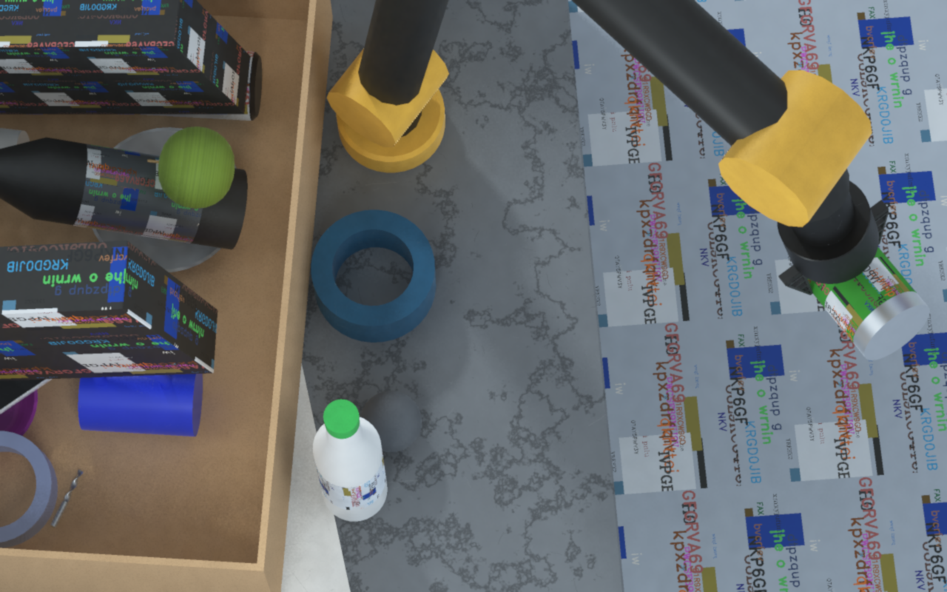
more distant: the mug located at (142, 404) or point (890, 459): point (890, 459)
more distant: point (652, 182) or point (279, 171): point (652, 182)
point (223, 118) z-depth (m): 2.63
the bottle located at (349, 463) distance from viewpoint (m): 2.38
